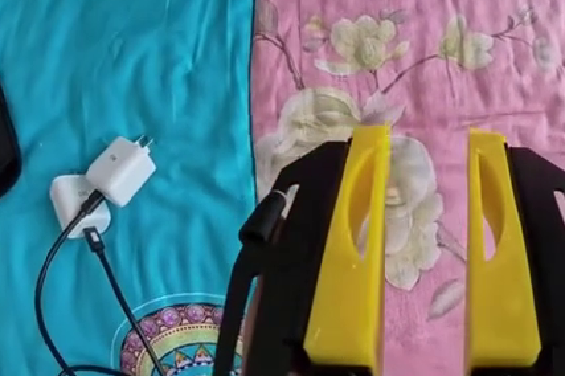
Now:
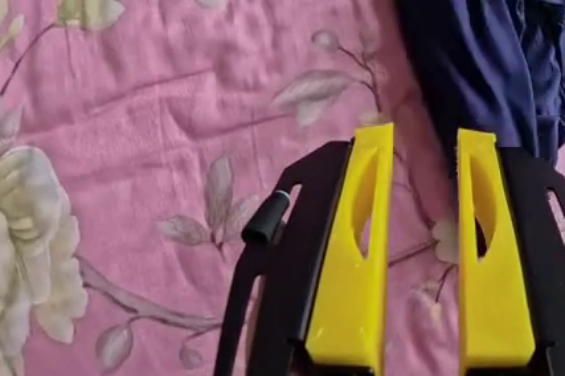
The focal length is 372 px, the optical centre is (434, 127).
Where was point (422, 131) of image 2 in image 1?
out of view
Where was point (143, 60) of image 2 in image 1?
[506, 96]
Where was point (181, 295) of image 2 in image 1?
hidden
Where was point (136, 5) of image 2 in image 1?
[501, 59]
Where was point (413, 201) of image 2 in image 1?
out of view
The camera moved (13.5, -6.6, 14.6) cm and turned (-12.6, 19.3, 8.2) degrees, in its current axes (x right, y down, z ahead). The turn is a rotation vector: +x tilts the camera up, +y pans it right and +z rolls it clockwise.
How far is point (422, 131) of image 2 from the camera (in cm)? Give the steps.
In image 1: out of view, so can't triangulate
Estimated depth: about 30.6 cm
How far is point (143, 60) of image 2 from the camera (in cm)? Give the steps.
In image 1: (506, 96)
Lens distortion: too large to triangulate
Estimated depth: about 20.6 cm
